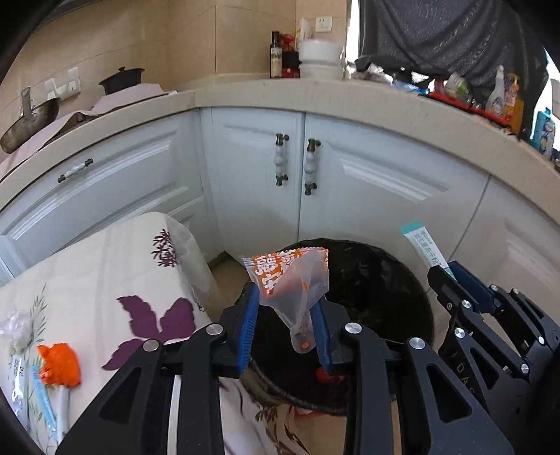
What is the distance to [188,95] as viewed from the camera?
1.601 feet

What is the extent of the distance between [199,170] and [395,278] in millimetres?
666

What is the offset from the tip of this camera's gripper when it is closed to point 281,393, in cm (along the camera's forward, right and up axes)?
(3.9, -0.1, -12.1)

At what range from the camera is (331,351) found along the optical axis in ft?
0.23

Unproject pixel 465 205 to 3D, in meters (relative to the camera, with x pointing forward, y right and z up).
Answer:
(0.239, 0.282, 0.046)

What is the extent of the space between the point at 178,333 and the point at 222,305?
0.39 meters

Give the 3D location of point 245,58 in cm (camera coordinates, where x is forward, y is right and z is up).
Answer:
(60.7, -14.5, 68.0)

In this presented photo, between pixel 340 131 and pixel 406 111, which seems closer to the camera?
pixel 406 111

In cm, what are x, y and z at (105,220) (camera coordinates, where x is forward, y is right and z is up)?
(47.4, -52.4, 4.3)

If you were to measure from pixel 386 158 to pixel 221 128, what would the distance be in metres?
0.45

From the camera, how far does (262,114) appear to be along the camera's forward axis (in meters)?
0.42

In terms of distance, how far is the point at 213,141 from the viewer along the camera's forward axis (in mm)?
592

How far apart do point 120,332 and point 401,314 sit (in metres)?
0.38

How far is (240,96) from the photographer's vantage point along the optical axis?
40.5cm

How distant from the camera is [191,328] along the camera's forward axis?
0.16 meters

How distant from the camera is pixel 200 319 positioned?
17.6cm

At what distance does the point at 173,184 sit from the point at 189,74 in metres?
0.53

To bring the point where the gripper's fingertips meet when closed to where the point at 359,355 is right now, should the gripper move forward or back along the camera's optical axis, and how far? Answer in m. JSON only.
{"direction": "back", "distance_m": 0.068}

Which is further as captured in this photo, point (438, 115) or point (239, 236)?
point (239, 236)

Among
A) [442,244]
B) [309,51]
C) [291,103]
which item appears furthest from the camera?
[309,51]

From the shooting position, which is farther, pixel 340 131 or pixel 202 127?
pixel 202 127

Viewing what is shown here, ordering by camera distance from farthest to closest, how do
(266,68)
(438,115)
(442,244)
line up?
(266,68), (442,244), (438,115)

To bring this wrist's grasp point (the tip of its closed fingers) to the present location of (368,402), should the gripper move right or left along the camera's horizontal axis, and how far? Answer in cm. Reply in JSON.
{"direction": "right", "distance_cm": 2.4}

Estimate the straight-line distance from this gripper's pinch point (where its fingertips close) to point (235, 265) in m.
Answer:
0.88

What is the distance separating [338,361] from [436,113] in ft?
0.97

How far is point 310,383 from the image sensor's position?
0.918 feet

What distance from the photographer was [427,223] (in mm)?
303
